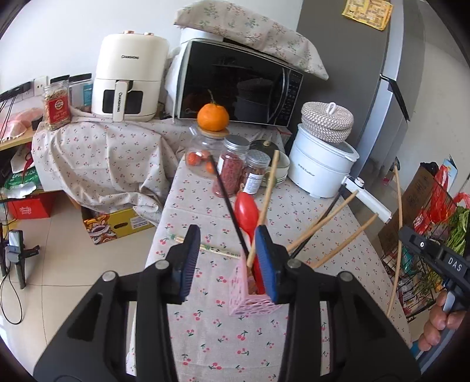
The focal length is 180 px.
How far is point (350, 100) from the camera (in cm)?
55.5
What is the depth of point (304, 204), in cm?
50.1
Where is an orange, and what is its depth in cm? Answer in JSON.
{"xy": [212, 117], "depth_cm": 41.8}
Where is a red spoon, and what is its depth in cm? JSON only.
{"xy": [246, 207], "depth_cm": 19.3}
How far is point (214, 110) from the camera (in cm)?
41.6
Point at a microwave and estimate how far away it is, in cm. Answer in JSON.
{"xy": [235, 85], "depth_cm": 50.8}
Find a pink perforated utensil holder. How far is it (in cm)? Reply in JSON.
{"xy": [250, 297], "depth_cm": 16.8}
